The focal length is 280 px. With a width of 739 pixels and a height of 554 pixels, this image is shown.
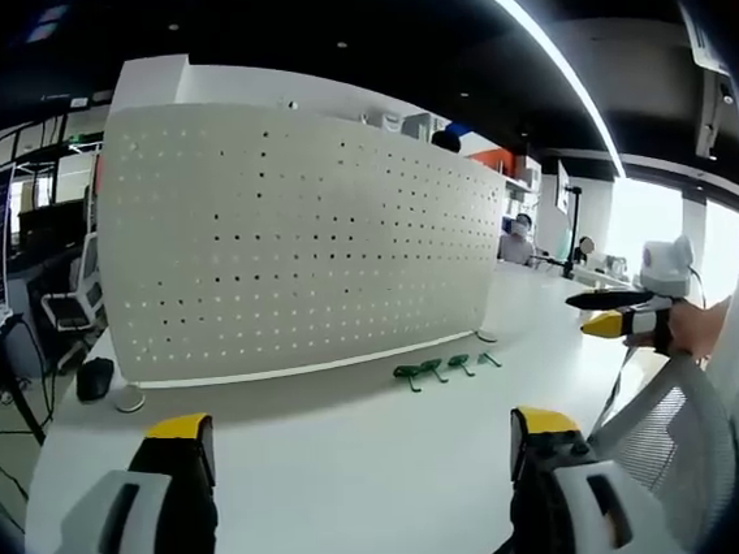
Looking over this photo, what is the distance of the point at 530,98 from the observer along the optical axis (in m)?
2.60

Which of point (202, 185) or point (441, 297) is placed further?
point (441, 297)

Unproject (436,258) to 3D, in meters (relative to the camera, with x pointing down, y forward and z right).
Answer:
(-0.034, 0.481, 0.119)

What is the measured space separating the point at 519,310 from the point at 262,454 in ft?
2.82

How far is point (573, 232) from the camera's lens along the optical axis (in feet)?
5.82

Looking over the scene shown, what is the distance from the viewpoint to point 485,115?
3238 mm

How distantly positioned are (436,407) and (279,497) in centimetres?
24.0

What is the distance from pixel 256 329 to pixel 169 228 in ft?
0.58

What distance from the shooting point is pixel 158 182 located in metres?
0.23

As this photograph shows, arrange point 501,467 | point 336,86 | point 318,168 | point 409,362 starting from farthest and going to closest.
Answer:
point 336,86 → point 409,362 → point 318,168 → point 501,467

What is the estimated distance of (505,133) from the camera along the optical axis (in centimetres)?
366.0

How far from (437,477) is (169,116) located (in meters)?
0.50

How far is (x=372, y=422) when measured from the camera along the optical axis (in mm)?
310

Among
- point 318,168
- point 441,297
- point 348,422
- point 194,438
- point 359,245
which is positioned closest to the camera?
point 194,438

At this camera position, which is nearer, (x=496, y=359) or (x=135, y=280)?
(x=135, y=280)

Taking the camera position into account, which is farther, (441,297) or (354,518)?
(441,297)

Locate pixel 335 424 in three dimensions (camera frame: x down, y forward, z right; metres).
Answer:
(0.179, 0.299, -0.041)

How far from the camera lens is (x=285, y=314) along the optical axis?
0.36m

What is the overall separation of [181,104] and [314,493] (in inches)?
17.45

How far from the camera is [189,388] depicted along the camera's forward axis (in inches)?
11.99

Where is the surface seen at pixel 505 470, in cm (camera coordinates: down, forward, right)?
(21.5, 22.5, 15.6)

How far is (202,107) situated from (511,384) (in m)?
0.61

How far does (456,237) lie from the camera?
0.49 m
